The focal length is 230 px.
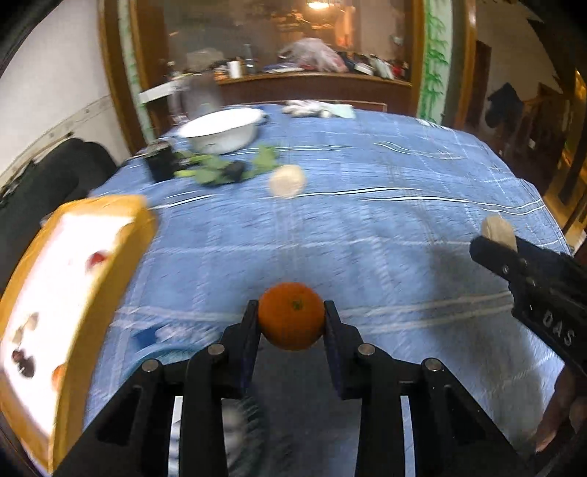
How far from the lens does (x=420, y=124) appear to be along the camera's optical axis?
43.1 cm

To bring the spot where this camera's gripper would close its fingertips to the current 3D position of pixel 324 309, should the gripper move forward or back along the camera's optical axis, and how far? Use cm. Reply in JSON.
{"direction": "back", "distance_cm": 2.4}

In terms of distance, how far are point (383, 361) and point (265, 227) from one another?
0.578 ft

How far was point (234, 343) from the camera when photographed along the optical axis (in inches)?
3.18

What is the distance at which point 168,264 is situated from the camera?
199mm

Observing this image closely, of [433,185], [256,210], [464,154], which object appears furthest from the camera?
[464,154]

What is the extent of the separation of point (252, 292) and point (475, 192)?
35.4cm

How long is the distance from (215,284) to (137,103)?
1398mm

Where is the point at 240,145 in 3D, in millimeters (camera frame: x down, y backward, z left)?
(-172, -346, 85)

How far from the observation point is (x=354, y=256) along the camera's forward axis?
19.4 cm

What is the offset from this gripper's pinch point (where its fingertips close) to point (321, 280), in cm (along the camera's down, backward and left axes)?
(-0.9, -4.9, -2.4)

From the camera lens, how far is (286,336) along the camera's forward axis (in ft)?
0.314

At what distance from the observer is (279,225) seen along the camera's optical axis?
0.223m

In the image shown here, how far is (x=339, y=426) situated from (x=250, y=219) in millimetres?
202

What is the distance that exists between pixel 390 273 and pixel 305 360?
0.334ft

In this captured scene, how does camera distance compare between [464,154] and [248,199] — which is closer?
[248,199]

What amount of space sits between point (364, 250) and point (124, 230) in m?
0.231

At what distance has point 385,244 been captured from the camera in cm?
20.1

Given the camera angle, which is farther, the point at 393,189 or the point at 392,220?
the point at 393,189

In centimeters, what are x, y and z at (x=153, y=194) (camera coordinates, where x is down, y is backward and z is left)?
(-7.8, -28.0, 20.0)

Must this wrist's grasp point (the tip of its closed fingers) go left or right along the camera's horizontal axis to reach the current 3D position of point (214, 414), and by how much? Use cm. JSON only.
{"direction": "left", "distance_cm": 2.1}

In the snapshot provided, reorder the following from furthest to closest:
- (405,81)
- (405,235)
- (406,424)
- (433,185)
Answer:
(405,81) → (433,185) → (405,235) → (406,424)

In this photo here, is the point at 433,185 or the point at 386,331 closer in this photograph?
the point at 386,331

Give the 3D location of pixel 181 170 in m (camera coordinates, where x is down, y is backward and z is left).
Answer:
(-0.120, -0.307, 0.170)

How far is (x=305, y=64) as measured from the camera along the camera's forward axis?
69.3 cm

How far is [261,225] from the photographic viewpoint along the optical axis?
8.85 inches

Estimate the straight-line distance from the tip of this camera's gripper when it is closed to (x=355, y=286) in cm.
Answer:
6.8
